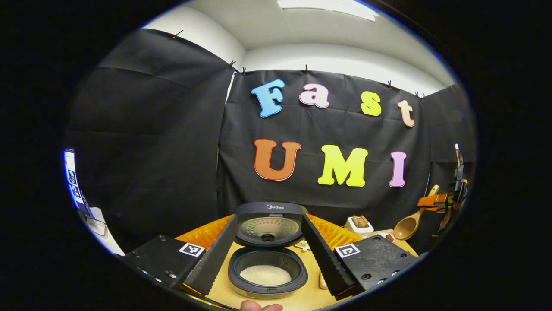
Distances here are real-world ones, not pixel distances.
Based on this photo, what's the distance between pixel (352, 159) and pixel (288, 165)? about 16.8 inches
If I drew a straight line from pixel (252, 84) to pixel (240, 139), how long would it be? about 21.2 inches
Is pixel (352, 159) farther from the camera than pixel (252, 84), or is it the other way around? pixel (252, 84)
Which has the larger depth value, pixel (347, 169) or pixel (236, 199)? pixel (236, 199)
